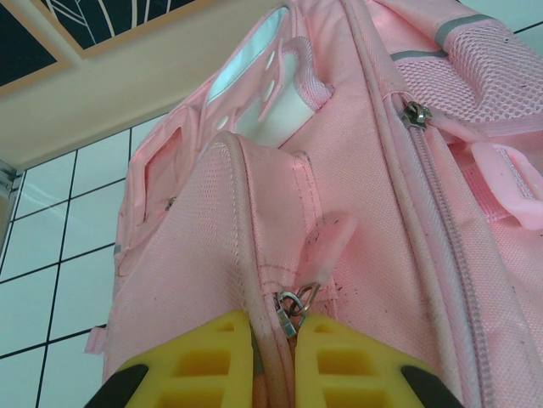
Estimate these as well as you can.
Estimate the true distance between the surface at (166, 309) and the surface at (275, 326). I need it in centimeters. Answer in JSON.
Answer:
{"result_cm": 5.6}
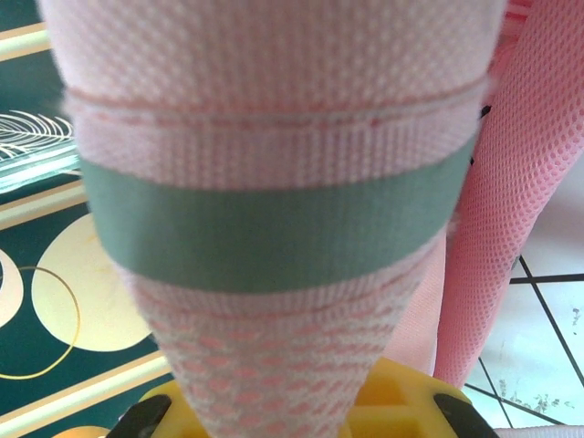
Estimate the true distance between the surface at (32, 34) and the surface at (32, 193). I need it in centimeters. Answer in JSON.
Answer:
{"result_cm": 33.0}
